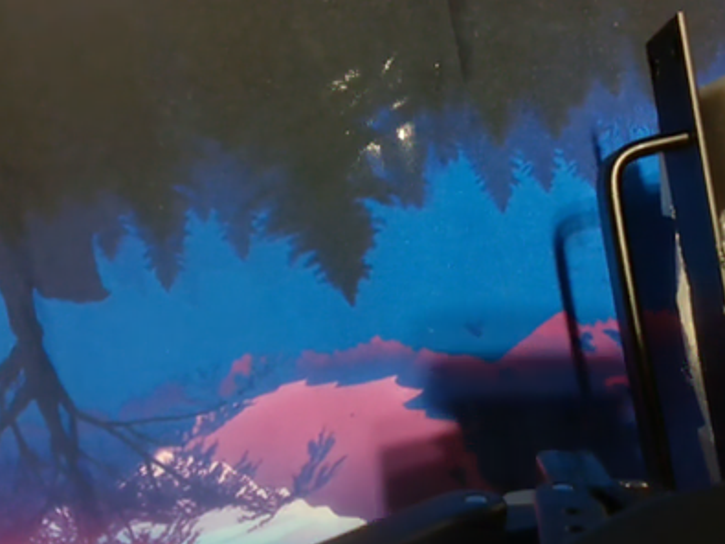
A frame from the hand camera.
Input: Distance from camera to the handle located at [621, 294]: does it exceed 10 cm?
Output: Yes.
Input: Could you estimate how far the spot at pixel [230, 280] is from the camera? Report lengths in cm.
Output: About 41.8 cm.
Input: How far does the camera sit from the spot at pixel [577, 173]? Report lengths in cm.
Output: About 40.9 cm.
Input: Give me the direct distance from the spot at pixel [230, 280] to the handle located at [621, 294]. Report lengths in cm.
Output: About 21.4 cm.
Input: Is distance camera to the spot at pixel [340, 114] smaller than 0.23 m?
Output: No.
